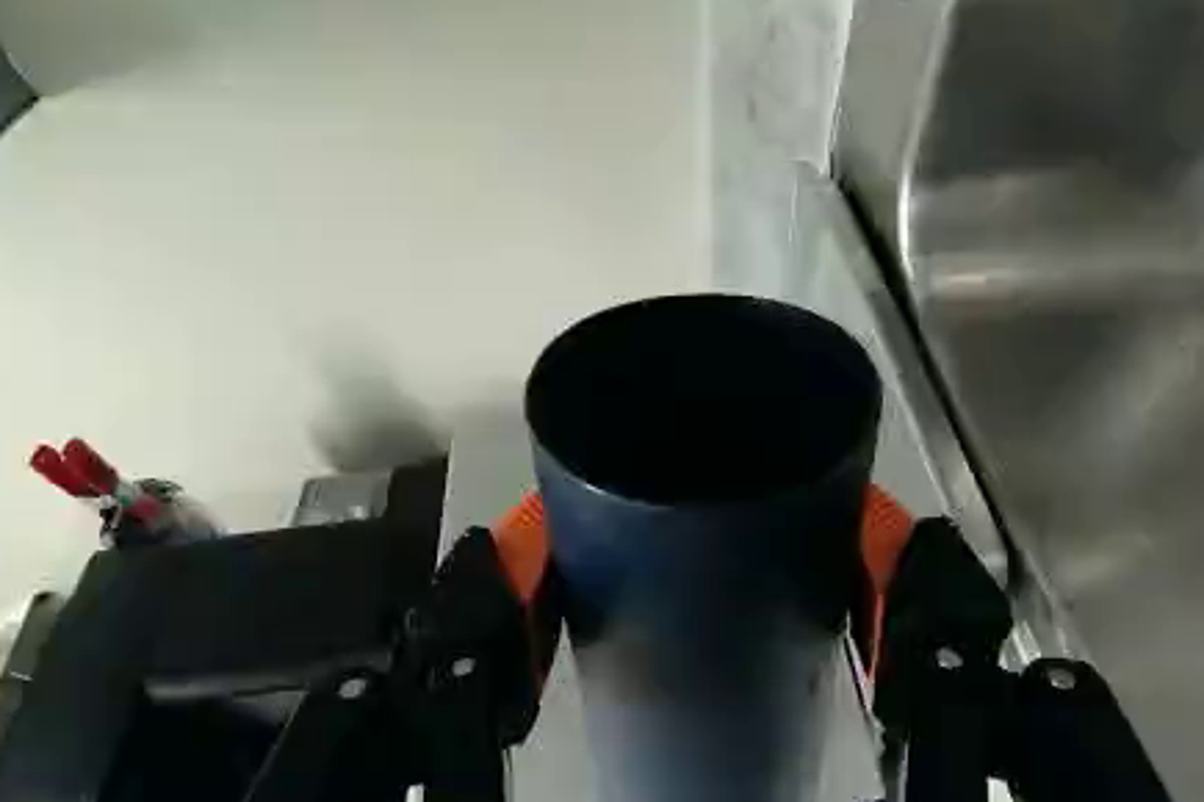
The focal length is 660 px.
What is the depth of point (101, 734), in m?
0.46
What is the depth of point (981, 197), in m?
0.36
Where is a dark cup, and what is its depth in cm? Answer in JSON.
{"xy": [665, 407], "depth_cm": 15.6}
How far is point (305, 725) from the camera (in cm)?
11.3
